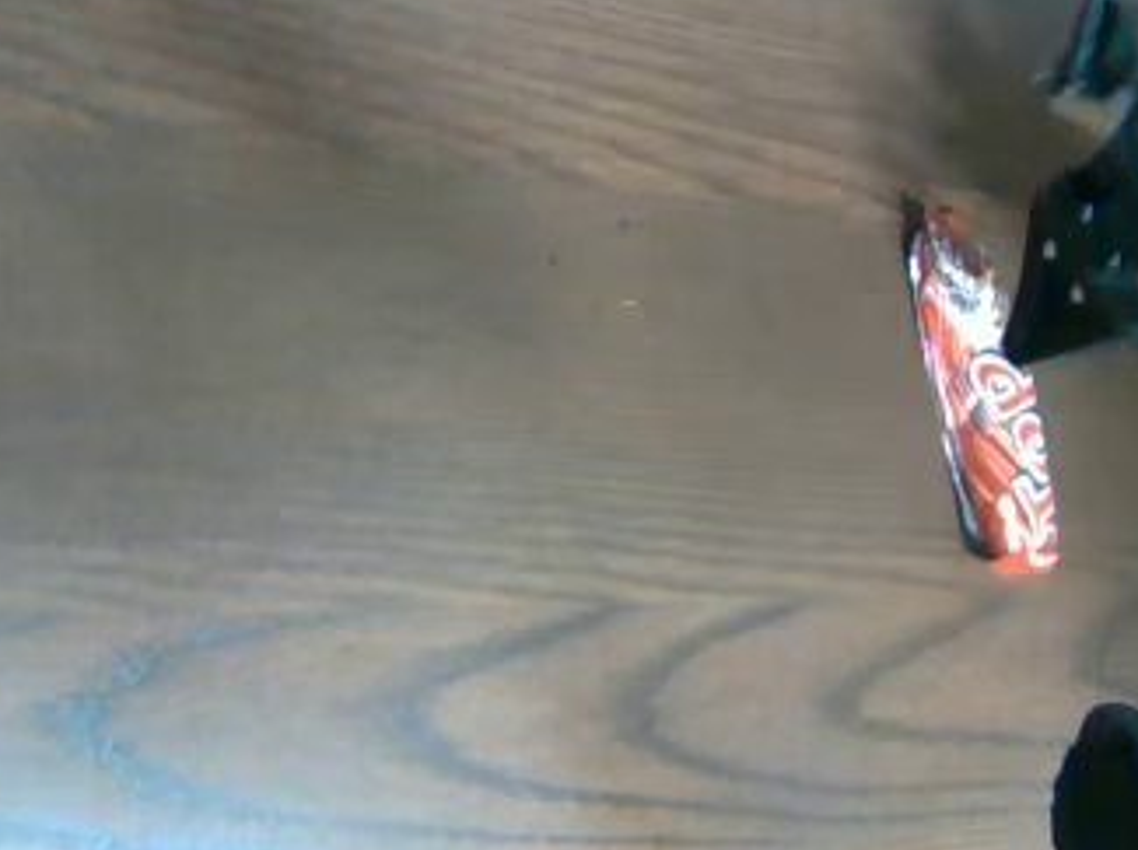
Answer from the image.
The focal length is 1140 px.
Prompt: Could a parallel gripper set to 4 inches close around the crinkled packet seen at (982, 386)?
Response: Yes

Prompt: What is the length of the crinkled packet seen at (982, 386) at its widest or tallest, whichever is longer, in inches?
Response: 7.0 inches

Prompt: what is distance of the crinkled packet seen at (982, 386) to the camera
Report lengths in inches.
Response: 20.5 inches

